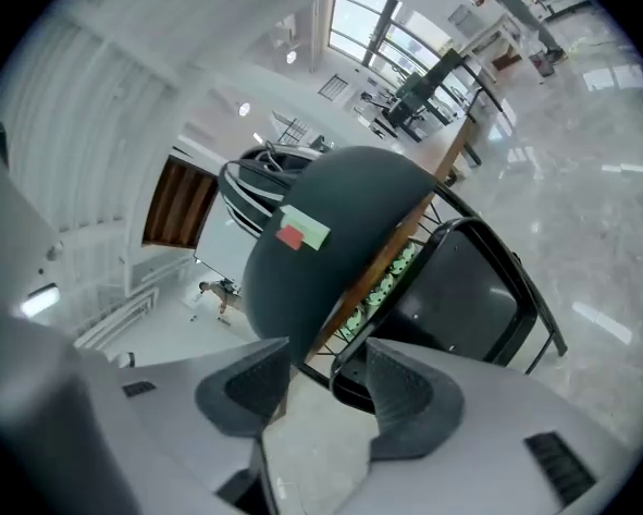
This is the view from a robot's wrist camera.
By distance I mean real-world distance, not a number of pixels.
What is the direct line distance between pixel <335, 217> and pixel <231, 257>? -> 222.9 centimeters.
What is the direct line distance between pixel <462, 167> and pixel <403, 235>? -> 149.8 centimeters.
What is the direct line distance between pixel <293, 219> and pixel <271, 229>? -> 4.3 centimeters.
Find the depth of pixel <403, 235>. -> 29.4 centimeters.
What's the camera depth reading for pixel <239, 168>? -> 30.6 centimeters.
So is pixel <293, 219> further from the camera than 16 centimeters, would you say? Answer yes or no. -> Yes.
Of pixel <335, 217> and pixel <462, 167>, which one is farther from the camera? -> Pixel <462, 167>.
